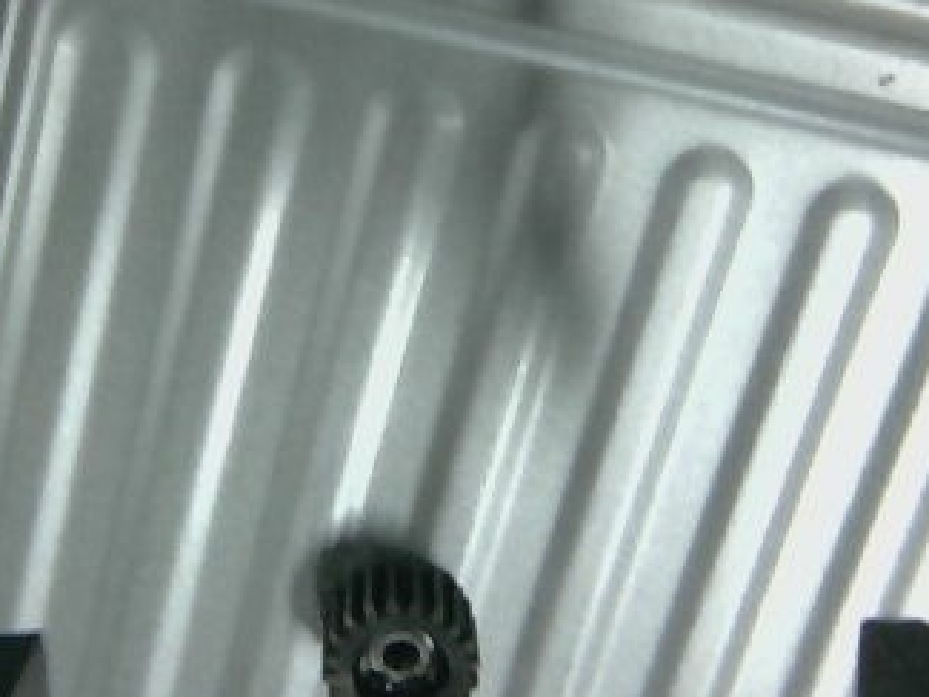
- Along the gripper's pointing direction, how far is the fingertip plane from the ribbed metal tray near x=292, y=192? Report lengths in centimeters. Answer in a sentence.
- Measured along the approach axis, the fingertips are short of the ribbed metal tray near x=292, y=192 by 2.1 cm.
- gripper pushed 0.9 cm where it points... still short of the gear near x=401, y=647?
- Yes.
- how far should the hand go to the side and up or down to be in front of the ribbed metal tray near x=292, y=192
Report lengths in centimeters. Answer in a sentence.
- The lateral and vertical move bringing the gripper in line with the ribbed metal tray near x=292, y=192 is 1.9 cm left and 5.4 cm up.
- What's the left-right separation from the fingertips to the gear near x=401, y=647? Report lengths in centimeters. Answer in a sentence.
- Centering the tool tip on the gear near x=401, y=647 calls for a sideways translation of 0.4 cm left.
